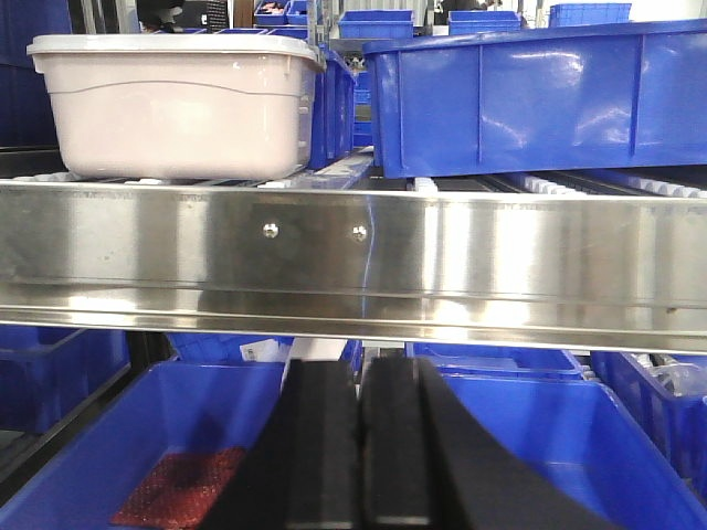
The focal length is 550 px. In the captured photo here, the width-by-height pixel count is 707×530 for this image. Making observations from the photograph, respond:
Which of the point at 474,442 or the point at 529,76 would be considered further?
the point at 529,76

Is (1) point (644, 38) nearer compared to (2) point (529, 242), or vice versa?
(2) point (529, 242)

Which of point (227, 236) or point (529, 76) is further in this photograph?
point (529, 76)

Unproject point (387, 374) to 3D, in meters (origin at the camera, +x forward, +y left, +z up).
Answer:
(0.107, -0.007, -0.025)

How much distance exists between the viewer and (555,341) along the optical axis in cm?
35.3

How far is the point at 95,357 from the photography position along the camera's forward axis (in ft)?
3.677

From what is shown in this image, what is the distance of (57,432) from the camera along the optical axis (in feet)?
3.359

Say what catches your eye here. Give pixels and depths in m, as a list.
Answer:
- shelf rail (354, 254): 0.354 m
- bin (182, 105): 0.592 m
- large blue crate (541, 99): 0.670 m

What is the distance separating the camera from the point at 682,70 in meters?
0.640

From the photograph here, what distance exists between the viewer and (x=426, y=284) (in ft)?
1.165

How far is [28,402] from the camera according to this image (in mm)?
1021

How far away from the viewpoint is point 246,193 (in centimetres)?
34.9

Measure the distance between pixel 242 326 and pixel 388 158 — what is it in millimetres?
391

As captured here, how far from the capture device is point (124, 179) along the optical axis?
0.640m

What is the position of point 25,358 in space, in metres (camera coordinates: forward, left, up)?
(1.022, 0.601, -0.205)

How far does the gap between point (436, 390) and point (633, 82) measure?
0.670 m

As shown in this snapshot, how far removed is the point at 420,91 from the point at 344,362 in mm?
615

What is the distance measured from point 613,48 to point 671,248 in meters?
0.399
